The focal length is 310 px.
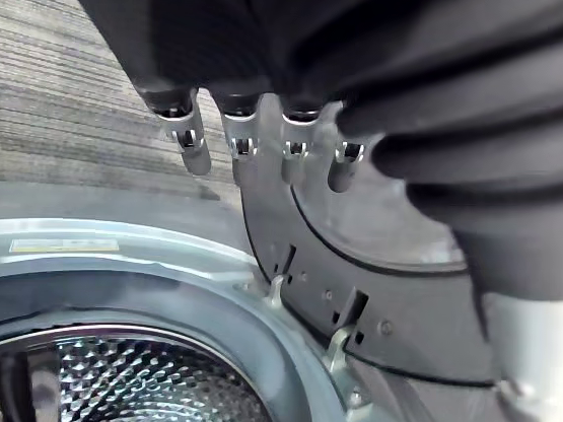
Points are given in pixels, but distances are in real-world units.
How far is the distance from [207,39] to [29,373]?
0.489 ft

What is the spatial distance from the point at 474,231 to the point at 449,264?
0.315ft

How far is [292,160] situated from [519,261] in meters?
0.148

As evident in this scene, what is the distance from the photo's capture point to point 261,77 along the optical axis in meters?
0.082

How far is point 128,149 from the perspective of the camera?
585 millimetres

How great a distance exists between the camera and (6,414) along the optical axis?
123 mm

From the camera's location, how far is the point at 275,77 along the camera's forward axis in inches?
3.15

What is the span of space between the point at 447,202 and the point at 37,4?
665 mm

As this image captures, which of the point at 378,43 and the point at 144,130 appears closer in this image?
the point at 378,43

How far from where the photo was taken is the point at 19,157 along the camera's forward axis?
52.3 cm

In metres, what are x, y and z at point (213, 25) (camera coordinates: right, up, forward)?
(-0.014, 0.039, 0.069)

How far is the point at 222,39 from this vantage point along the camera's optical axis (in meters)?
0.073

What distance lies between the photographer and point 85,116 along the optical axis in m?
0.554

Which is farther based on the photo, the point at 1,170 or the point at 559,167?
the point at 1,170

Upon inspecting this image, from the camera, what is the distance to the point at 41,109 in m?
0.528

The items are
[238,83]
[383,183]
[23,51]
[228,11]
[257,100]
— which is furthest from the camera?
[23,51]

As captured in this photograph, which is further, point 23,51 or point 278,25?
point 23,51

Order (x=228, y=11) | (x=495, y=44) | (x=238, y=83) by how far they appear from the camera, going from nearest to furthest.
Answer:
(x=495, y=44) → (x=228, y=11) → (x=238, y=83)

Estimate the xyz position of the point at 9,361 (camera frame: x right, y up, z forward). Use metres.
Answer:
(-0.105, -0.059, 0.121)

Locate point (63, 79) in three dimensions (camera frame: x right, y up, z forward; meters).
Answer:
(-0.351, 0.211, 0.532)

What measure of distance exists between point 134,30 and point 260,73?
30mm

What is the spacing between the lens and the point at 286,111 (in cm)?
11.3

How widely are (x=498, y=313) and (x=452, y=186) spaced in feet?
0.122
